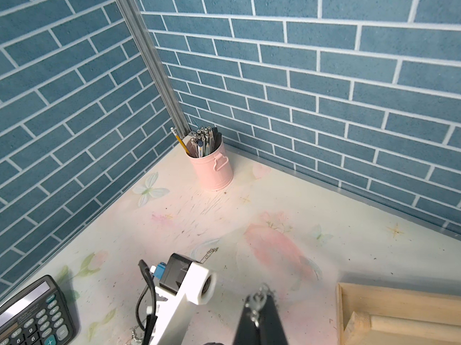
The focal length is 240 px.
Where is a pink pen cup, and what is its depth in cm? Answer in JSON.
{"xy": [213, 166], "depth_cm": 57.8}
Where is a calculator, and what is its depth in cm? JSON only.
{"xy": [30, 326], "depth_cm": 46.0}
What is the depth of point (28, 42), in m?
0.481
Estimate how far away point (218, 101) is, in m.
0.663
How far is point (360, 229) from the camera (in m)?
0.507
